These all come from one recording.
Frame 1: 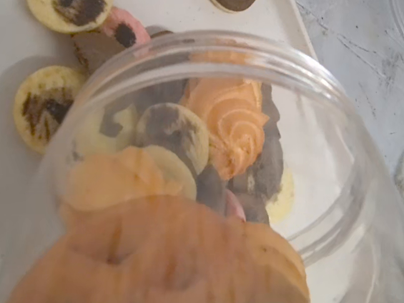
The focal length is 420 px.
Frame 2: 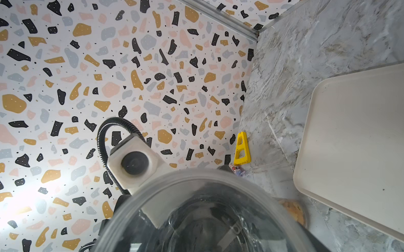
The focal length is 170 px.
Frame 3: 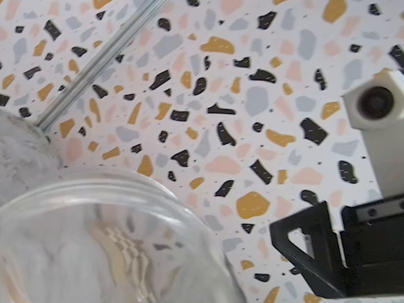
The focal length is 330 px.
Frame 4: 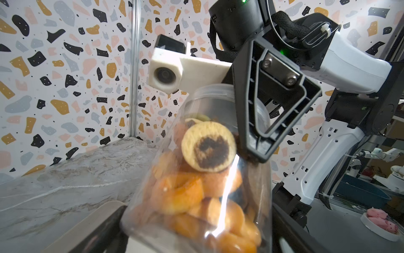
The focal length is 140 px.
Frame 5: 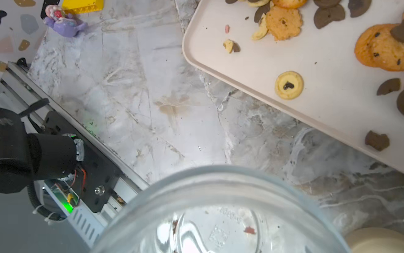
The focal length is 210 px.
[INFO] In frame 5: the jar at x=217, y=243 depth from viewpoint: 24.4 cm
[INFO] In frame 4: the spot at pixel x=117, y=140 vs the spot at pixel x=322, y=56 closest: The spot at pixel x=322, y=56
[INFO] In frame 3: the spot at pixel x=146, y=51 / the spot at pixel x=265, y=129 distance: 33.2 cm
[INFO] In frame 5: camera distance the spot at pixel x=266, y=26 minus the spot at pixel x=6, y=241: -18.7 cm
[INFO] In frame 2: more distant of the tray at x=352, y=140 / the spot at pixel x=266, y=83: The spot at pixel x=266, y=83
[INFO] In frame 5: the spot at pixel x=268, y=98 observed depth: 23.7 cm
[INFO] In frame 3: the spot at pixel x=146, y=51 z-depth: 85.4 cm
